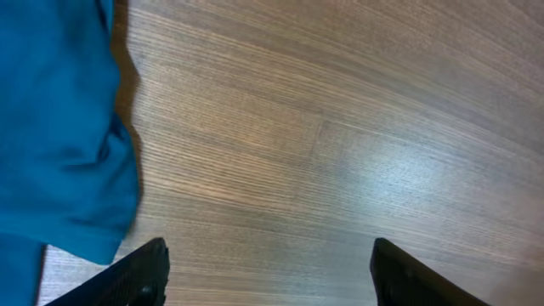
what's the in-plane offset to the bright blue cloth garment @ [51, 127] from the tool tip's line

Go 14.5 cm to the left and 0.8 cm up.

Would the bright blue cloth garment @ [51, 127] remain out ahead of the end effector after it moves 6 cm forward? Reply YES or NO.

YES

